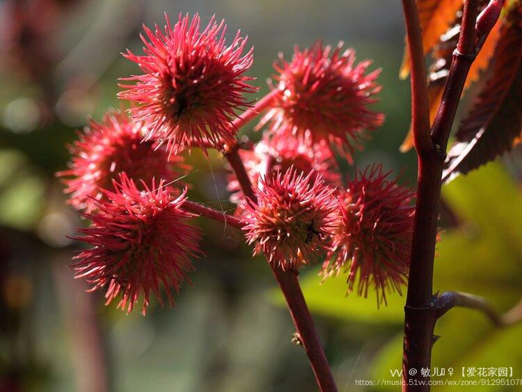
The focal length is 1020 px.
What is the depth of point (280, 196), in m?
0.220
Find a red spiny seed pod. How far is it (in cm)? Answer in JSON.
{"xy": [189, 83], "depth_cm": 22.2}
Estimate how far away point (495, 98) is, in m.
0.248
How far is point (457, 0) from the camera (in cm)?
25.6
